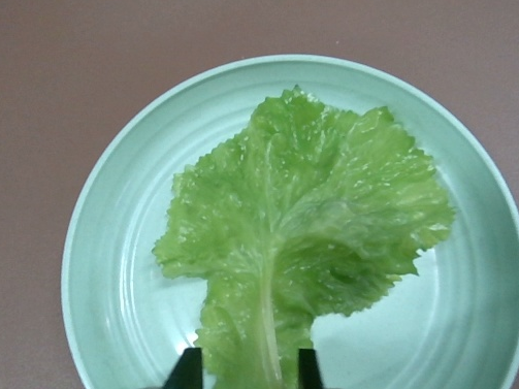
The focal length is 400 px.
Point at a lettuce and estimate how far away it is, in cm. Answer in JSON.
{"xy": [301, 219], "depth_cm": 17.4}
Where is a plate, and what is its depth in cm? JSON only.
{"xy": [439, 348], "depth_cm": 17.6}
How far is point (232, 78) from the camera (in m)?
0.195
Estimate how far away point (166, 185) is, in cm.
19.9
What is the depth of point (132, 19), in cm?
23.3
